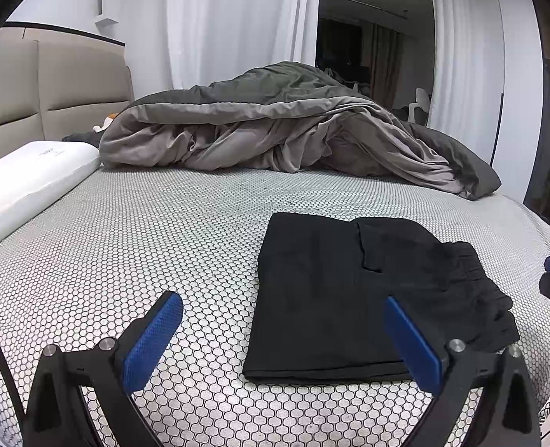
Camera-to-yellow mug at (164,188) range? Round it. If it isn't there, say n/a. n/a
What's the depth of pixel (290,38) in this frame? Round it. 1.46 m
Is the camera closer to pixel (180,81) than to the grey duvet at (288,131)? If it isn't there, say n/a. no
